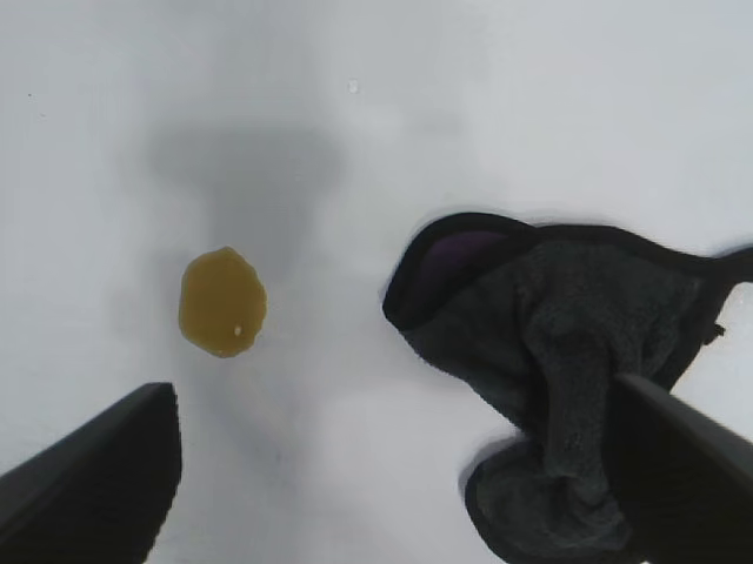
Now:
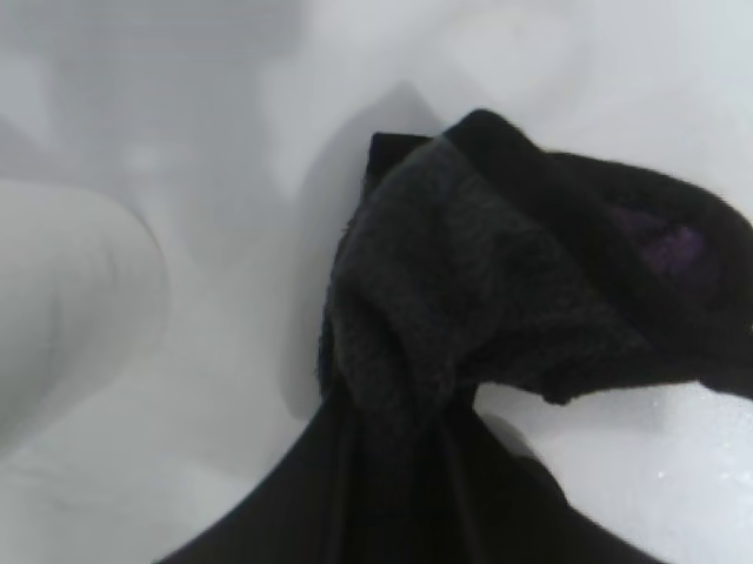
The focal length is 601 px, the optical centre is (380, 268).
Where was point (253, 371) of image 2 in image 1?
[136, 369]
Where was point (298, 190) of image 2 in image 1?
[143, 279]
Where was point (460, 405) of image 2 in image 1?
on the gripper
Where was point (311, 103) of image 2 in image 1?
[142, 240]
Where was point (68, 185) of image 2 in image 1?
[49, 301]
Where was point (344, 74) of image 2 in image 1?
[153, 224]
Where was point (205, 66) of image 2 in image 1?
[98, 234]
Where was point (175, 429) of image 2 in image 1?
[107, 407]
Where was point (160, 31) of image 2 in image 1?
[78, 224]
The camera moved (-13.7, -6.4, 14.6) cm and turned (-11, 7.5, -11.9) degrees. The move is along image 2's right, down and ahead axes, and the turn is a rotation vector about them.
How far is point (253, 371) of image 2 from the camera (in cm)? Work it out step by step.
Match in image 1: (136, 369)
Lens distortion: small
Corrected for the turn = (136, 369) rotated by (11, -7.5, 11.9) degrees = (36, 192)
Shift in x = 36 − 253 = -217 px
Pixels from centre = 36 − 380 = -344 px
Depth = (focal length × move right − pixels from centre × move ahead) ÷ shift = (601 × (-13.7) − (-344) × 14.6) ÷ (-217) = (-8233.7 − (-5022.4)) ÷ (-217) = -3211.3 ÷ (-217) = 14.8 cm
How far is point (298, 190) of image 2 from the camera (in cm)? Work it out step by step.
Match in image 1: (143, 279)
Lens distortion: small
Corrected for the turn = (143, 279) rotated by (11, -7.5, 11.9) degrees = (56, 97)
Shift in x = 56 − 298 = -242 px
Pixels from centre = 56 − 380 = -324 px
Depth = (focal length × move right − pixels from centre × move ahead) ÷ shift = (601 × (-13.7) − (-324) × 14.6) ÷ (-242) = (-8233.7 − (-4730.4)) ÷ (-242) = -3503.3 ÷ (-242) = 14.5 cm
